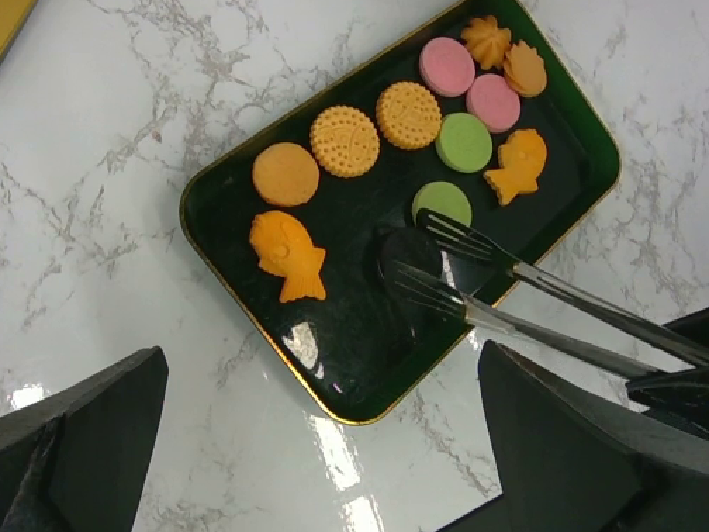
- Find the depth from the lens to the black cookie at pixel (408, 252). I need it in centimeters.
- 37.9 cm.
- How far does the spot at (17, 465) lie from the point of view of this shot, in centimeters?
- 7.4 cm.
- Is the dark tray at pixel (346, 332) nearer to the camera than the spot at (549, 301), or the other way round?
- The dark tray at pixel (346, 332).
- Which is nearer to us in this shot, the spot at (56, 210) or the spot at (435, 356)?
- The spot at (56, 210).
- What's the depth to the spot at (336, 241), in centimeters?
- 36.1 cm.
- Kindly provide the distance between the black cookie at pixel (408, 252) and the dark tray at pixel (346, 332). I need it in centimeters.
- 7.1 cm.
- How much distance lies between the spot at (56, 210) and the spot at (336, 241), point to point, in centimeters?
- 16.8 cm.
